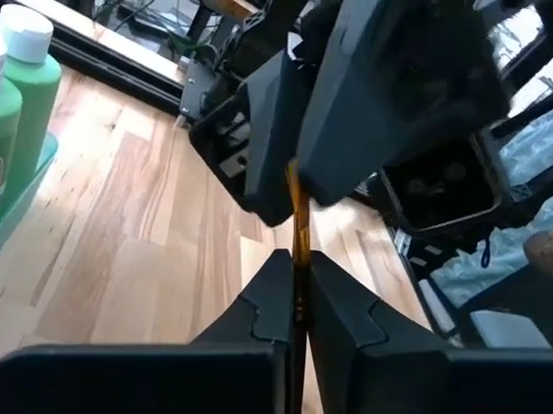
What's the depth to the point at (453, 257)? A rough figure will do. Write numbers in words.
eighty-three centimetres
distance camera the point at (135, 113)
A rough figure will do. Write numbers in words.
fifty-one centimetres
Which lies at a shorter distance from the camera: the point at (149, 71) or the point at (86, 338)?
the point at (86, 338)
From where this photo was taken, how far away is the point at (93, 54)? A rough figure will do. Write numbers in words.
fifty-three centimetres
Depth of the point at (340, 102) from the viewer? A rough figure will do. Write numbers in words.
nine centimetres
